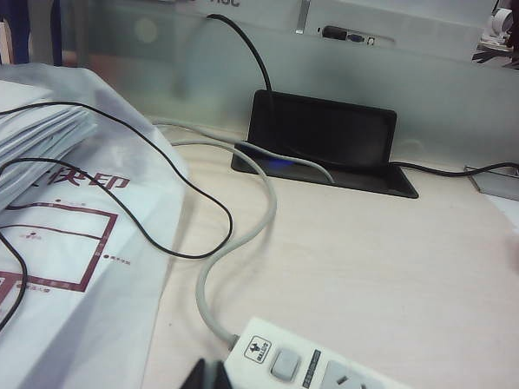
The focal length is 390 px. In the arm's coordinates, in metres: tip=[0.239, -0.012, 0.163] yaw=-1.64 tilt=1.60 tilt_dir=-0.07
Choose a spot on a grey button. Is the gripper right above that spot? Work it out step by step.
Grey button: pixel (285, 365)
Where the gripper would land: below the image
Error right in the image ≈ 0.042 m
Error up in the image ≈ 0.099 m
Image right, in the arm's axes = (cos(yaw), sin(yaw)) = (cos(-1.64), sin(-1.64)) = (-0.069, -0.998)
Image up, in the arm's axes = (-sin(yaw), cos(yaw)) = (0.998, -0.069)
Move = error right × image right + error up × image up = 0.042 × (-0.069, -0.998) + 0.099 × (0.998, -0.069) = (0.096, -0.049) m
Target = tip + move = (0.239, -0.012) + (0.096, -0.049) = (0.335, -0.061) m
Distance to move = √(0.096² + (-0.049)²) = 0.108 m
Lined up (within 0.02 m)? 0.108 ≥ 0.02, so no
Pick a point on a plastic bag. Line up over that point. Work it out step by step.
Plastic bag: pixel (77, 261)
Where the gripper would land: below the image
Error right in the image ≈ -0.110 m
Error up in the image ≈ 0.179 m
Image right, in the arm's axes = (cos(yaw), sin(yaw)) = (cos(-1.64), sin(-1.64)) = (-0.069, -0.998)
Image up, in the arm's axes = (-sin(yaw), cos(yaw)) = (0.998, -0.069)
Move = error right × image right + error up × image up = -0.110 × (-0.069, -0.998) + 0.179 × (0.998, -0.069) = (0.186, 0.097) m
Target = tip + move = (0.239, -0.012) + (0.186, 0.097) = (0.425, 0.085) m
Distance to move = √(0.186² + 0.097²) = 0.210 m
Already lined up (within 0.02 m)? 0.210 ≥ 0.02, so no
